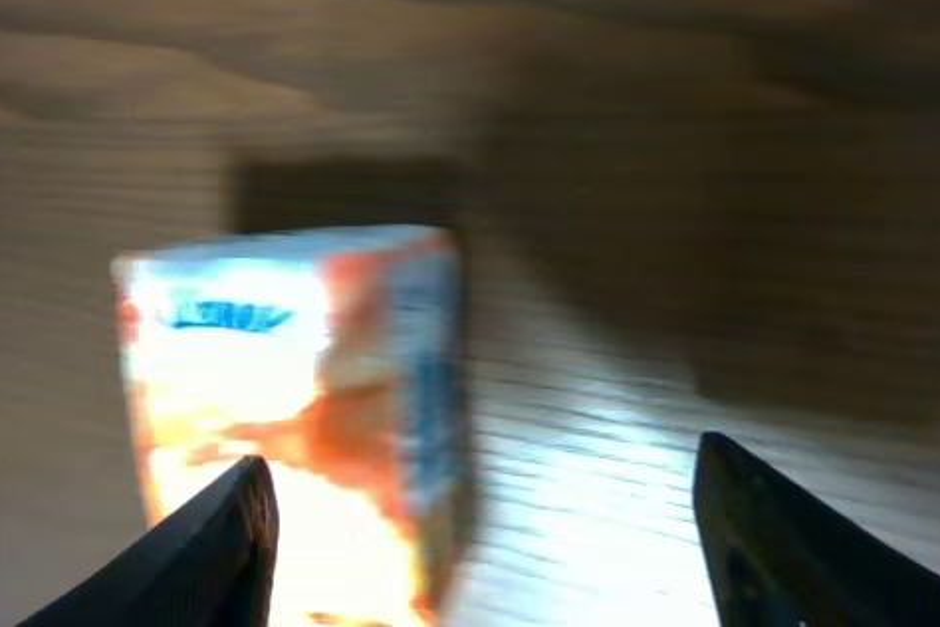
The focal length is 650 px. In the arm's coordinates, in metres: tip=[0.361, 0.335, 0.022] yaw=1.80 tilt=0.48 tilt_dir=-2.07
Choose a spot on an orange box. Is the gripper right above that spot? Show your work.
Orange box: at (288, 338)
Spot straight below the gripper: (519, 437)
Error right in the picture: about -0.026 m
Error up in the picture: about 0.024 m
Picture right, in the arm's axes = (cos(yaw), sin(yaw)) = (cos(1.80), sin(1.80)) = (-0.227, 0.974)
Picture up, in the arm's axes = (-sin(yaw), cos(yaw)) = (-0.974, -0.227)
Move = error right * picture right + error up * picture up = -0.026 * (-0.227, 0.974) + 0.024 * (-0.974, -0.227) = (-0.017, -0.031) m
New position = tip + move = (0.361, 0.335) + (-0.017, -0.031) = (0.344, 0.304) m
Length of the move = sqrt((-0.017)^2 + (-0.031)^2) = 0.035 m
Lined up (within 0.02 m)? 0.035 >= 0.02, so no
